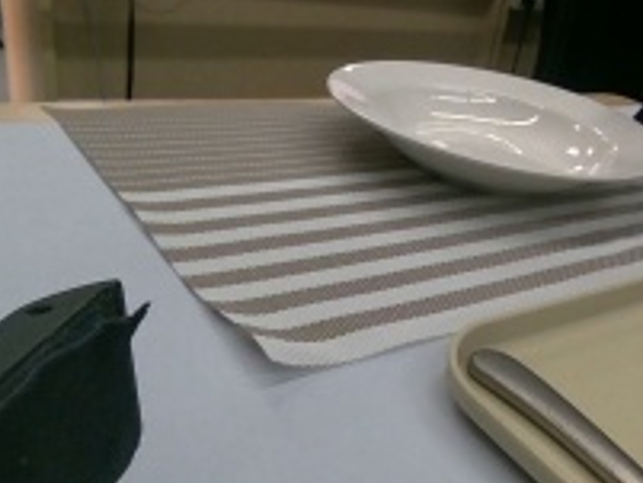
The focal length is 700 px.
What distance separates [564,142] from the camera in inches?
18.36

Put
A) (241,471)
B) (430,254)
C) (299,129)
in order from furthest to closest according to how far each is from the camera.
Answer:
1. (299,129)
2. (430,254)
3. (241,471)

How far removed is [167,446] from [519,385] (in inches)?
4.42

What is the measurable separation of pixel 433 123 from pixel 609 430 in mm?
299

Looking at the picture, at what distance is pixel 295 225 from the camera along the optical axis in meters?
0.332

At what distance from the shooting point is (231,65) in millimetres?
1699

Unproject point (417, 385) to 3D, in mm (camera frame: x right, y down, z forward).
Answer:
(33, 49, 232)

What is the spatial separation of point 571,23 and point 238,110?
1383 millimetres

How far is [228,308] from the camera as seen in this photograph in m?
0.261

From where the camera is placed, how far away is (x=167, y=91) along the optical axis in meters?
1.653

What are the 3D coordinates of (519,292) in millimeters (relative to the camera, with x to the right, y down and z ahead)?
(88, 23, 299)

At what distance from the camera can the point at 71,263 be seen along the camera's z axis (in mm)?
276

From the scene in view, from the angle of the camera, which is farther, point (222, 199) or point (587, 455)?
point (222, 199)

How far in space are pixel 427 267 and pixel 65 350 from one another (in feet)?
0.811

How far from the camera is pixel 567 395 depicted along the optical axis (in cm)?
23.2

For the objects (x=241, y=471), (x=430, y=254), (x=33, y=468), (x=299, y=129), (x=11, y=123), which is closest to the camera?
(x=33, y=468)

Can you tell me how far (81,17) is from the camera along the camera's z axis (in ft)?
4.861

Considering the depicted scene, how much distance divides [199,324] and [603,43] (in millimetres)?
1569

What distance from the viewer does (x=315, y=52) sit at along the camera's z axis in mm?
1791

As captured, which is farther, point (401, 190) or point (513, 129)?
point (513, 129)

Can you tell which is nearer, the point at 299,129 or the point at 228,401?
the point at 228,401

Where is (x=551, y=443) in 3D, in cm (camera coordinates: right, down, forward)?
(7.2, 6.3, 20.6)

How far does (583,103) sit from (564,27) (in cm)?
128.0
